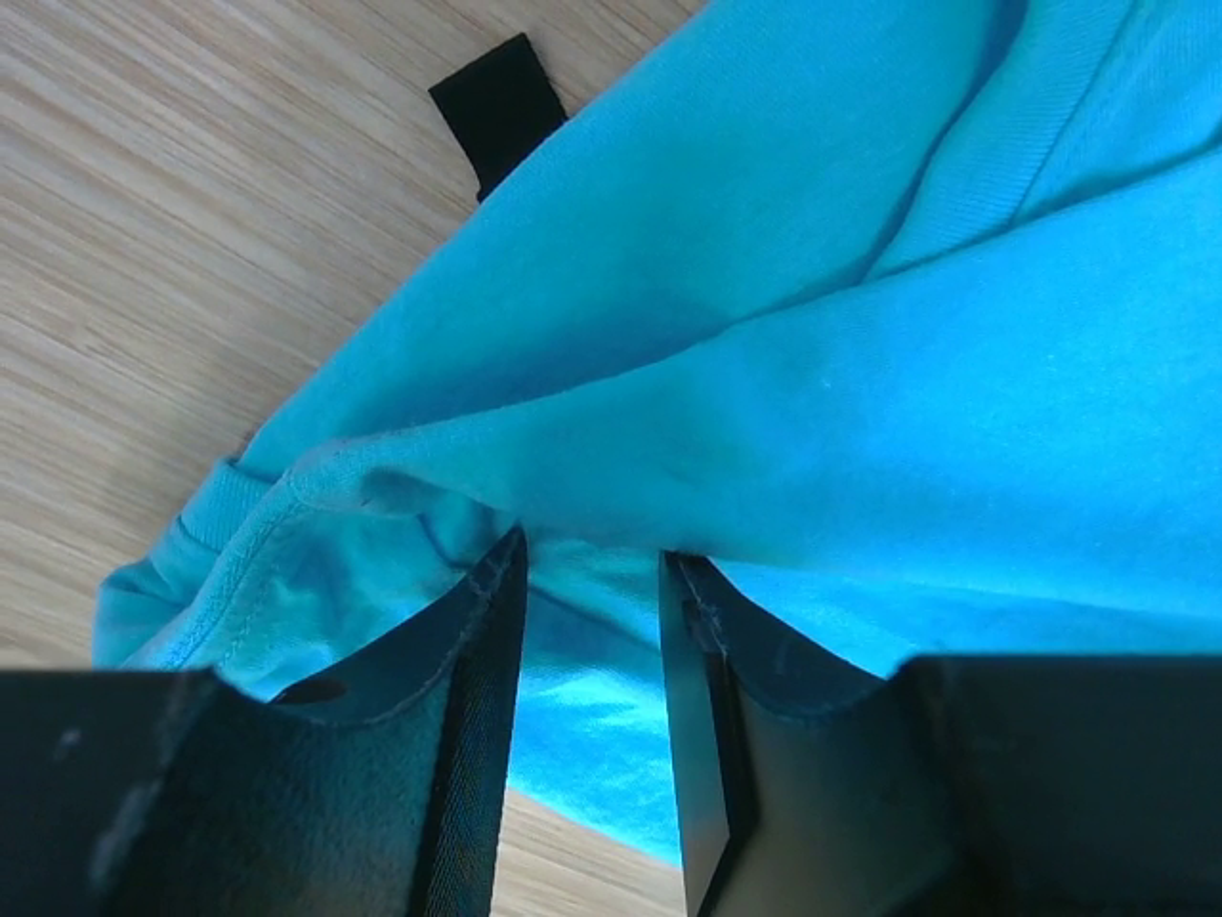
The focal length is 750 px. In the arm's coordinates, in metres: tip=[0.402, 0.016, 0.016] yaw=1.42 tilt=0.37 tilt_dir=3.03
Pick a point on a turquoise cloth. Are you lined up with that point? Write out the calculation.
Turquoise cloth: at (842, 314)
Where the gripper would land: (595, 554)
Error right in the picture ~ 0.041 m
Error up in the picture ~ 0.052 m
Picture right, in the arm's axes = (cos(yaw), sin(yaw)) = (cos(1.42), sin(1.42)) = (0.150, 0.989)
Picture up, in the arm's axes = (-sin(yaw), cos(yaw)) = (-0.989, 0.150)
Move = error right * picture right + error up * picture up = 0.041 * (0.150, 0.989) + 0.052 * (-0.989, 0.150) = (-0.045, 0.048) m
Target = tip + move = (0.402, 0.016) + (-0.045, 0.048) = (0.357, 0.064) m
Length of the move = sqrt((-0.045)**2 + 0.048**2) = 0.066 m
Lined up (within 0.02 m)? 0.066 >= 0.02, so no
